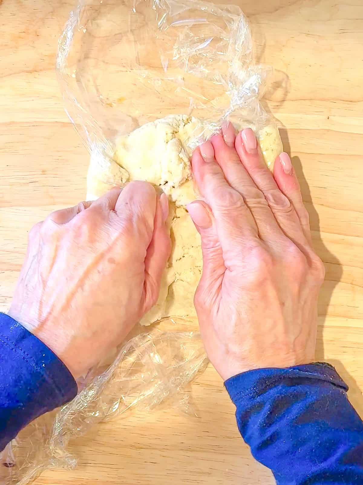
* **width (the crumbly dough @ 175,180) (cm):** 14.1
* **the crumbly dough @ 175,180 camera distance (cm):** 48.1
